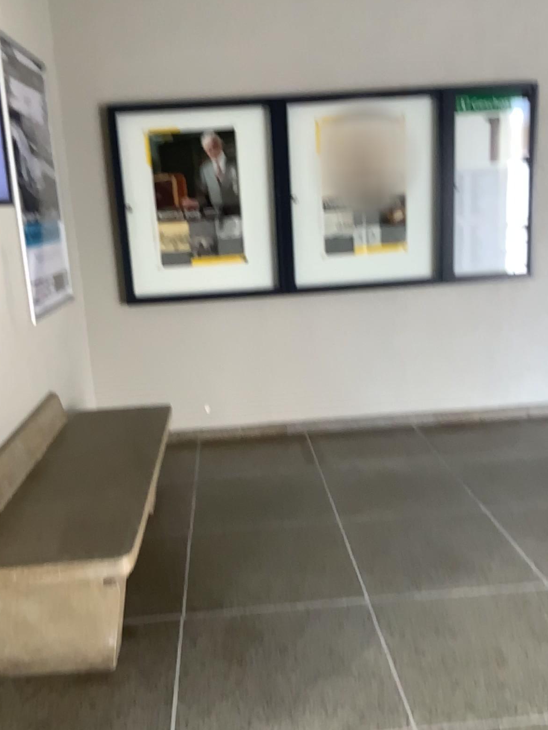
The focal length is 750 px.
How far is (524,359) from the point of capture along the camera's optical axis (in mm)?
4735

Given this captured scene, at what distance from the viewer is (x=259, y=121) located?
4.34 metres

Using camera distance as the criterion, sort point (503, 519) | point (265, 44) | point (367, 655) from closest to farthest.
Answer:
point (367, 655) → point (503, 519) → point (265, 44)

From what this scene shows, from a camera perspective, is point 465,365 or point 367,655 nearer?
point 367,655

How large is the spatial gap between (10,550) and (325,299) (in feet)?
9.04

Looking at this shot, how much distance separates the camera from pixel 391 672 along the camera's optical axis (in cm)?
233

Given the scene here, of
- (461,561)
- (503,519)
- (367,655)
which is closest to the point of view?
(367,655)

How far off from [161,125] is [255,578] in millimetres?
2655

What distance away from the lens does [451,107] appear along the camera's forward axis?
4389 millimetres

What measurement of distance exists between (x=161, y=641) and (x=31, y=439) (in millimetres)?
1008

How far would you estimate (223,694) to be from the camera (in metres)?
2.27

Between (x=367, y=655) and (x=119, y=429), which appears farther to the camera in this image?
(x=119, y=429)

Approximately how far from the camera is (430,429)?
4712 mm

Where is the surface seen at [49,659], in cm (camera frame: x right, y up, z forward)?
(-72, -95, 240)

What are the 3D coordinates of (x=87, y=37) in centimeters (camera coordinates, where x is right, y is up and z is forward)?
(-103, 181, 419)

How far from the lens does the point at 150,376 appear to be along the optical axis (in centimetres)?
460

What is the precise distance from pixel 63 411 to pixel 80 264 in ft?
3.61

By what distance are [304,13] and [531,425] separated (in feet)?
9.08

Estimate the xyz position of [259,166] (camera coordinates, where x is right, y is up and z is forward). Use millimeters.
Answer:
(-87, 1149, 4384)

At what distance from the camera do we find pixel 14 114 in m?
3.17

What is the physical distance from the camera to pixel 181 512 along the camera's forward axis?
142 inches

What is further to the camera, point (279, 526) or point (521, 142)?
point (521, 142)

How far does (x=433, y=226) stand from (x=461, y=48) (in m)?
1.00
